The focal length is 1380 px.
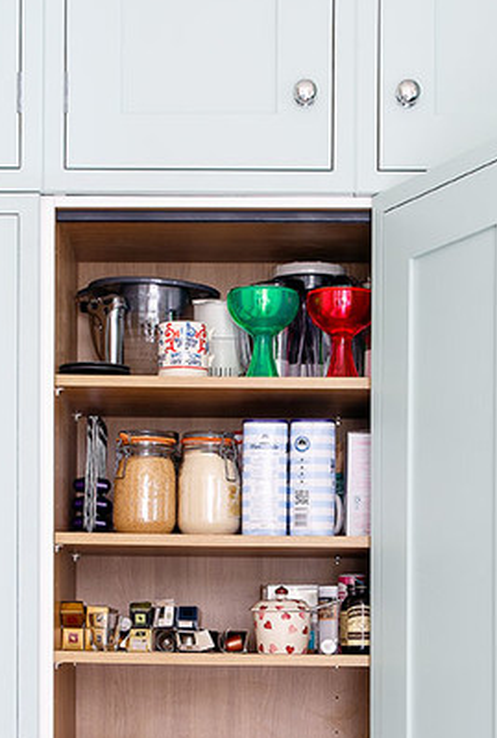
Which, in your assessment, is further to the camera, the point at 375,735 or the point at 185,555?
the point at 185,555

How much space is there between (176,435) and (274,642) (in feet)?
1.36

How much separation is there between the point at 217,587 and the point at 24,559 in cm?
45

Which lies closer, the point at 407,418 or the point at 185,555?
the point at 407,418

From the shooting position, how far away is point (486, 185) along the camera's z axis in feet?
5.95

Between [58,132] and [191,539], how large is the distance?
614mm

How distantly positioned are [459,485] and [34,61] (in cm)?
86

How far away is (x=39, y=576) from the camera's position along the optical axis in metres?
1.96

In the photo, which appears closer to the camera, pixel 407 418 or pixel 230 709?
pixel 407 418

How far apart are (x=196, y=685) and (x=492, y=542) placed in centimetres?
73

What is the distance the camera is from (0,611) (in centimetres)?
195

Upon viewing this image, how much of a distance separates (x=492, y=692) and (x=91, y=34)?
108 cm

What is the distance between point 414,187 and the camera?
77.2 inches

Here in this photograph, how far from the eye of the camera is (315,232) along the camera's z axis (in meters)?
2.18

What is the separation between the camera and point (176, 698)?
7.45 ft

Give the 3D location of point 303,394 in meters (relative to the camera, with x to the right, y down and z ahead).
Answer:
(0.08, 0.04, 2.11)

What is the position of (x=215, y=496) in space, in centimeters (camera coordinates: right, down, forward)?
(-5, 20, 210)

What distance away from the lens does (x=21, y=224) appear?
2.03m

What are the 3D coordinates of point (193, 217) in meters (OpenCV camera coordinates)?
(-0.08, -0.22, 2.10)

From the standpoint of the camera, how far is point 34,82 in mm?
2050

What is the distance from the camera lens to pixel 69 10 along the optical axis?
2.06 metres
